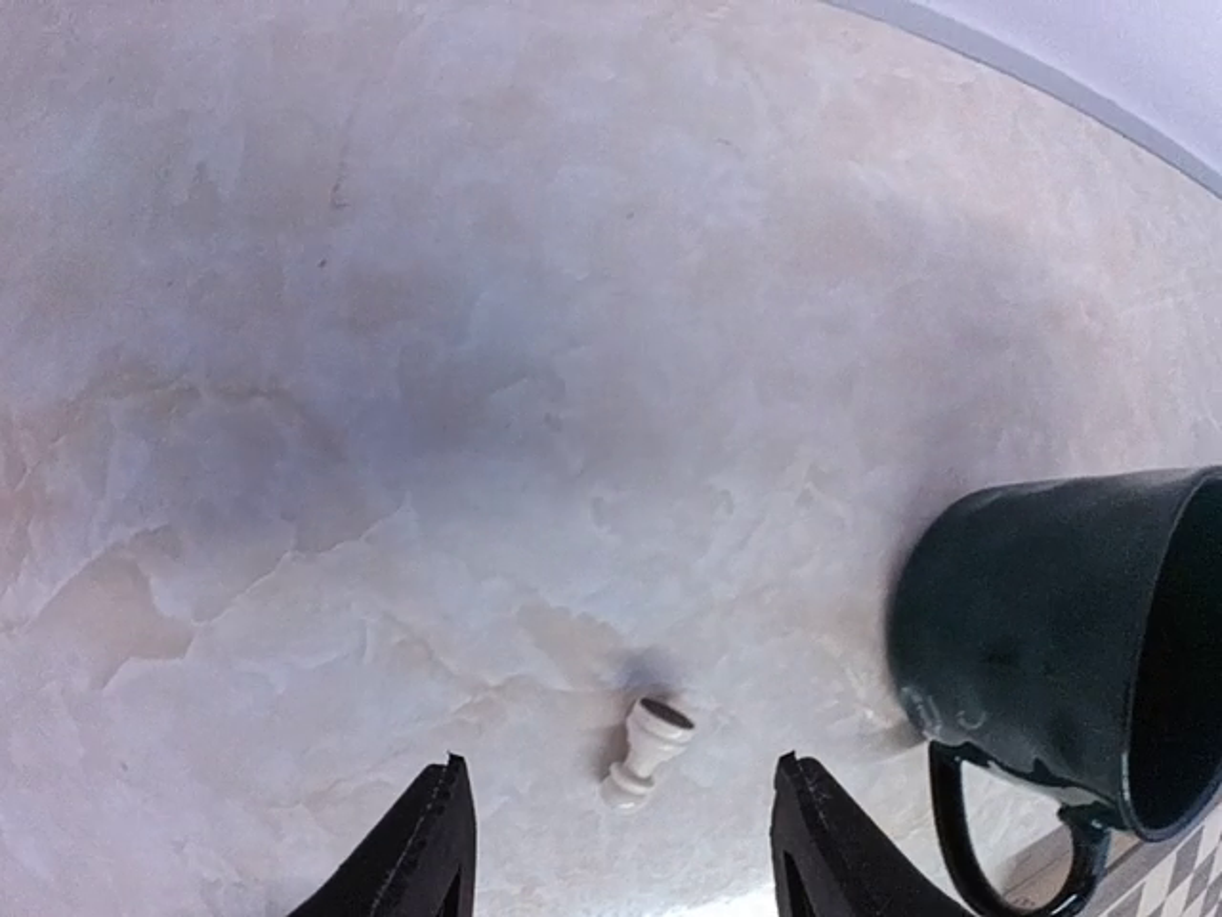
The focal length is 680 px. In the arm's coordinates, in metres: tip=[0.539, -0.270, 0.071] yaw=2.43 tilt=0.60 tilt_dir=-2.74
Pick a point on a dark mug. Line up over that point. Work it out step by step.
Dark mug: pixel (1054, 629)
Spot straight below the gripper: (546, 697)
Error right in the picture ≈ 0.093 m
Error up in the picture ≈ 0.016 m
Picture right, in the arm's axes = (cos(yaw), sin(yaw)) = (cos(2.43), sin(2.43)) = (-0.757, 0.653)
Picture up, in the arm's axes = (-sin(yaw), cos(yaw)) = (-0.653, -0.757)
Move = error right · picture right + error up · picture up = 0.093 · (-0.757, 0.653) + 0.016 · (-0.653, -0.757) = (-0.081, 0.049) m
Target = tip + move = (0.539, -0.270) + (-0.081, 0.049) = (0.458, -0.221) m
Length of the move = √((-0.081)² + 0.049²) = 0.095 m
Lined up to begin with (within 0.02 m)? 0.095 ≥ 0.02, so no
